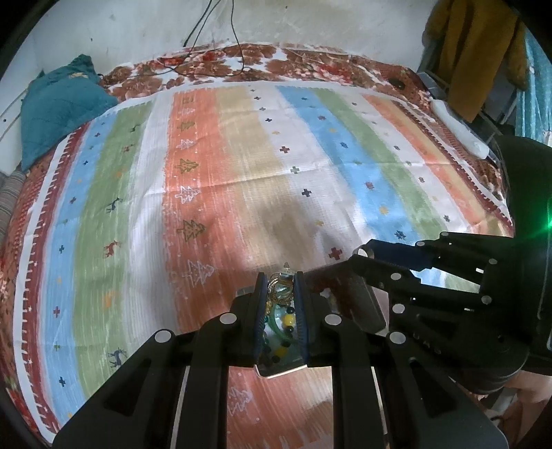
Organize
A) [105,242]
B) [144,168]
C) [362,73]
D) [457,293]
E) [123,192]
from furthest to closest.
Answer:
1. [362,73]
2. [144,168]
3. [123,192]
4. [105,242]
5. [457,293]

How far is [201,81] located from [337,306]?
2.373 feet

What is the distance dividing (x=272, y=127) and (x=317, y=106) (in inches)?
7.63

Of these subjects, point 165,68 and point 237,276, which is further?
point 165,68

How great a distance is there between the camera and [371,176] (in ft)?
1.31

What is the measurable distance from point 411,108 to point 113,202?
3.691 feet

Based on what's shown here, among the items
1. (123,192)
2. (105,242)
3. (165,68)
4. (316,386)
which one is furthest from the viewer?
(165,68)

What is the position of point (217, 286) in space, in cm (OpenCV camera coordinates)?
(-7.7, 7.2, 24.8)

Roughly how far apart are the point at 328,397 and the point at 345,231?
24.0cm

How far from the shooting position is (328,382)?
201 mm

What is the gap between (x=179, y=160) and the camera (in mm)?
351

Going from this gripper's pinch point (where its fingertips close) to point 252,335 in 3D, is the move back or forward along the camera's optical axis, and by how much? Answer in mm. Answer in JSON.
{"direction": "back", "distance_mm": 59}

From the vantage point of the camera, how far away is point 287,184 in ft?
1.16

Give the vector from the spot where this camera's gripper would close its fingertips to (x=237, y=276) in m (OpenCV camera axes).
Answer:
(-0.054, 0.027, 0.131)

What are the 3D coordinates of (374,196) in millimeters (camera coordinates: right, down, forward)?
(179, -60, 372)

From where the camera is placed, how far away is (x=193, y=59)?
0.59 metres

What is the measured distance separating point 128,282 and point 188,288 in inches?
3.60

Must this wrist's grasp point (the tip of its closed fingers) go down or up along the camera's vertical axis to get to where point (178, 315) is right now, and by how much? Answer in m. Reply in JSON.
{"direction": "down", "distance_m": 0.069}

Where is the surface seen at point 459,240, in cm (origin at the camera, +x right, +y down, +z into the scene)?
(13.9, 1.0, 12.0)

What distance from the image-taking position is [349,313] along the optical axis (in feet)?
0.82

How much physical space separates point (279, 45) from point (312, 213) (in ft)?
2.83

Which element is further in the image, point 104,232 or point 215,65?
point 215,65

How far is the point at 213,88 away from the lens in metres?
0.51

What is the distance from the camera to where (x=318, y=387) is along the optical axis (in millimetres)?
197

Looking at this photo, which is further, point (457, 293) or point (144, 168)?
point (144, 168)

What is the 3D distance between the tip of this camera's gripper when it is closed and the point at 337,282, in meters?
0.16

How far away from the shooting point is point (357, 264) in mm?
152
